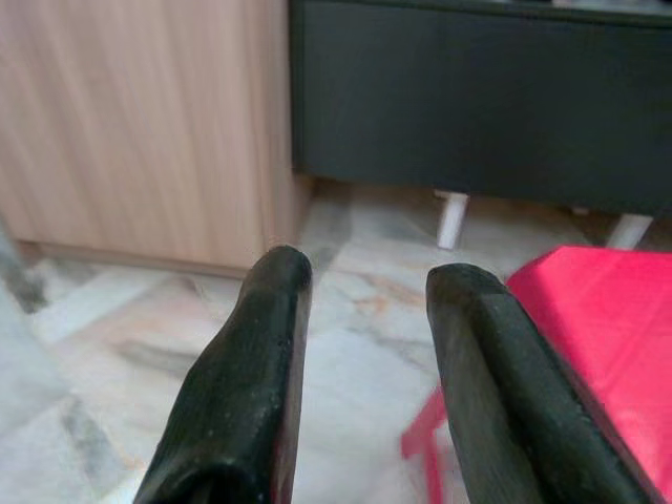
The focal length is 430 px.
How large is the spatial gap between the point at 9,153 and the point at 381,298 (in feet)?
2.41

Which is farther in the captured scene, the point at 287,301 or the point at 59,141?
the point at 59,141

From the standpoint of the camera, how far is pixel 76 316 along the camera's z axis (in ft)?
2.69

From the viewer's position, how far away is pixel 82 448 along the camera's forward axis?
0.64 meters

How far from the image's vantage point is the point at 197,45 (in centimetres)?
57.4

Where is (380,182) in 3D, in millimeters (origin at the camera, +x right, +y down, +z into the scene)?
(83, -143, 860)

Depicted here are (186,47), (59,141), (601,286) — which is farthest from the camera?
(59,141)

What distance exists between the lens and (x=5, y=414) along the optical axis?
0.67 meters

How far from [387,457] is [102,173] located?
667 mm

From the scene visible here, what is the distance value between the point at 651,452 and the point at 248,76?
58.8 centimetres

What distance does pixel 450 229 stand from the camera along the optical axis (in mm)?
1002

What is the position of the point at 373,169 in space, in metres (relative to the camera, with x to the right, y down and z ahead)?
(0.068, -0.166, 0.848)

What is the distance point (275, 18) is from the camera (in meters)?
0.63

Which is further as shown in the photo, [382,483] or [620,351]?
[382,483]

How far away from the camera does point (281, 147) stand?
30.18 inches

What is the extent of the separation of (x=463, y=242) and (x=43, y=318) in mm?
935

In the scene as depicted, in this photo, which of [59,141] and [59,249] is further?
[59,249]

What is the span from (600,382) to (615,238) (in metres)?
0.85

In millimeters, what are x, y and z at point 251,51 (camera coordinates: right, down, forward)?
(-119, -273, 573)

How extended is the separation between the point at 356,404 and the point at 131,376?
15.44 inches

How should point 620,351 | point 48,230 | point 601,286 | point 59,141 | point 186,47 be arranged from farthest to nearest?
point 48,230 > point 59,141 > point 186,47 > point 601,286 > point 620,351

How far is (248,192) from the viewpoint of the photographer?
0.72 m

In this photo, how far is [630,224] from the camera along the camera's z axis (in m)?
0.92
